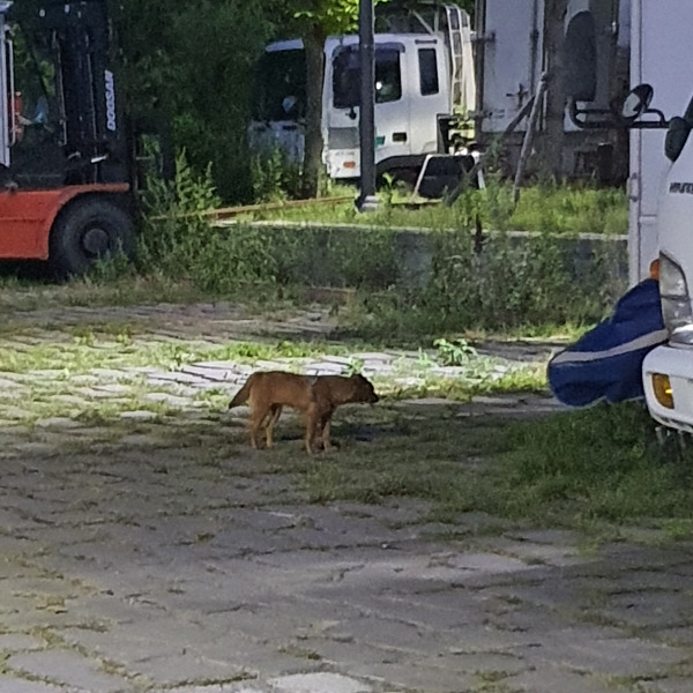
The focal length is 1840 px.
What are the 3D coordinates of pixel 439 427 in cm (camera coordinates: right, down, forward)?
(44, 38, 862)

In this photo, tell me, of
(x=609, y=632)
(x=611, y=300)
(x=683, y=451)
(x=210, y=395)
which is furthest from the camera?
(x=611, y=300)

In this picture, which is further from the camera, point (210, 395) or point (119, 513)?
point (210, 395)

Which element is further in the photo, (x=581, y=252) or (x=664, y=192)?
(x=581, y=252)

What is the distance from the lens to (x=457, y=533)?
640 centimetres

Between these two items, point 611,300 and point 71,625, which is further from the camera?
point 611,300

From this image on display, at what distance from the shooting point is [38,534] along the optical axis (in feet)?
21.1

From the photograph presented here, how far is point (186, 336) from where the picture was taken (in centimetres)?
1272

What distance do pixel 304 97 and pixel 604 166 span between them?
35.8ft

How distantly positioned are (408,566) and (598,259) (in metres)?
6.99

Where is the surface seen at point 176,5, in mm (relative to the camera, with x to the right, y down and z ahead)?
(-2099, -4205, 22672)

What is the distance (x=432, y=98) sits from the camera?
29.3m

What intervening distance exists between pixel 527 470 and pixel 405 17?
2496 cm

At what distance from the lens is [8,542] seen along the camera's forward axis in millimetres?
6312

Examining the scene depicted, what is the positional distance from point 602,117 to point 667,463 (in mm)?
1408

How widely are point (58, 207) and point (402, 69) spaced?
41.8ft

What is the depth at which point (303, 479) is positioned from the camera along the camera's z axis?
7371 millimetres

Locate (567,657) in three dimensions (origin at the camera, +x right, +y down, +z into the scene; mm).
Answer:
(577, 811, 4797)

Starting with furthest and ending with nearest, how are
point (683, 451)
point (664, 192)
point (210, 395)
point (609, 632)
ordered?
point (210, 395), point (683, 451), point (664, 192), point (609, 632)

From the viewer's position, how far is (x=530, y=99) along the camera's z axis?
20500mm

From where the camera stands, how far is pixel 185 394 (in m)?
9.82

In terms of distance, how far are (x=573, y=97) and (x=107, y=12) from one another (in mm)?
11934

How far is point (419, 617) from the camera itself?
5.25m
